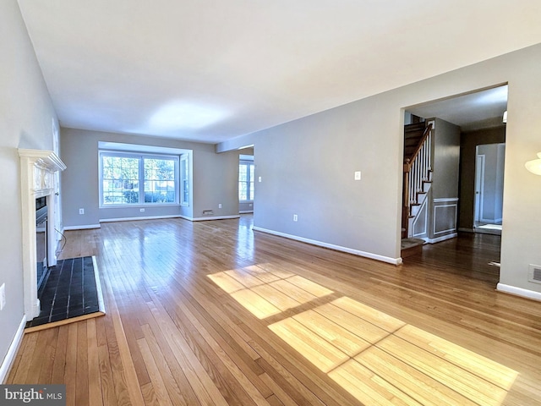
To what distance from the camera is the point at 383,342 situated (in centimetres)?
176

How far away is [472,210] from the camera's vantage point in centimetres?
602

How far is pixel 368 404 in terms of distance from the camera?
125 cm

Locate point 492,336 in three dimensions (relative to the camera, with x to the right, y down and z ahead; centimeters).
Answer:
(157, 94, 183)

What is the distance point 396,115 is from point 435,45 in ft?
3.68

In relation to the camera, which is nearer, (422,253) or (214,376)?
(214,376)

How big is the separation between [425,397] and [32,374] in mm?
2106

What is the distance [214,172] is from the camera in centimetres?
827

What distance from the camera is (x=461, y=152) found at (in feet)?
20.1

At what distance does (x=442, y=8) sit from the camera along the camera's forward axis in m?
1.93

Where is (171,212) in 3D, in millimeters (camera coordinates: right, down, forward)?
(-3372, 330, 8789)

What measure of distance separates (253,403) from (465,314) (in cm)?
192

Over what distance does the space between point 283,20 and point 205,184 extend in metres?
6.46

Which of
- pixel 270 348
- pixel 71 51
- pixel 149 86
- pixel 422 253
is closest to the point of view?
pixel 270 348

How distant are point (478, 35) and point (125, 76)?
371 cm

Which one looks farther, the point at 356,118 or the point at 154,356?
the point at 356,118

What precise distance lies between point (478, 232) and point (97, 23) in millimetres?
7700

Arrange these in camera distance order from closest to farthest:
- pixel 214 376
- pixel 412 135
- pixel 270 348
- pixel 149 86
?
1. pixel 214 376
2. pixel 270 348
3. pixel 149 86
4. pixel 412 135

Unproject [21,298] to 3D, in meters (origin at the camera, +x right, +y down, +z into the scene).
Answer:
(-1.84, 0.70, 1.91)

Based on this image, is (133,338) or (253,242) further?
(253,242)

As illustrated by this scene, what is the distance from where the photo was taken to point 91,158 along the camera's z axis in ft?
20.8

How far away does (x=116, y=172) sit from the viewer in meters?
7.86

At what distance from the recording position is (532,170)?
2451 mm
